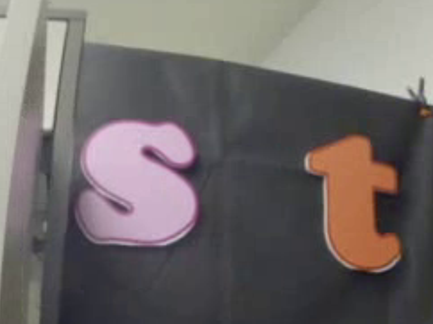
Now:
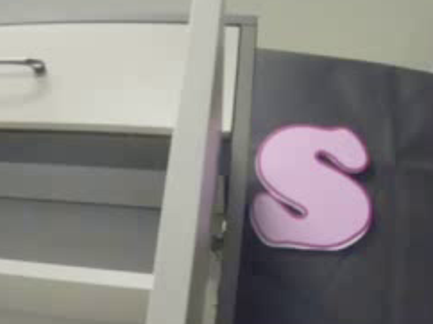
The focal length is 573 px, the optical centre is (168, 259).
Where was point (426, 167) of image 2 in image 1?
[254, 161]
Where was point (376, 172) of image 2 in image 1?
[203, 167]
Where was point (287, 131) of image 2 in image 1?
[112, 127]
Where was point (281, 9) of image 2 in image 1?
[112, 5]
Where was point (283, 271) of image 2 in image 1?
[110, 268]
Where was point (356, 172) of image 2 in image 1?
[183, 167]
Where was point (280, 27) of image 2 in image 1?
[107, 23]
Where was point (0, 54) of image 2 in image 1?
out of view
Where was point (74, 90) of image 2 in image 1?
out of view
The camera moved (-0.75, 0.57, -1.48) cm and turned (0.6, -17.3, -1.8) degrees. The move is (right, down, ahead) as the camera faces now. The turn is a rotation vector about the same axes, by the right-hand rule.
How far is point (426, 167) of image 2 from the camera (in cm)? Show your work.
In image 1: (254, 161)
Lens distortion: too large to triangulate
Depth by eye ~ 84.4 cm
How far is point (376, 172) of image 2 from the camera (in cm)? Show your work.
In image 1: (203, 167)
Lens distortion: too large to triangulate
Depth by eye ~ 84.9 cm
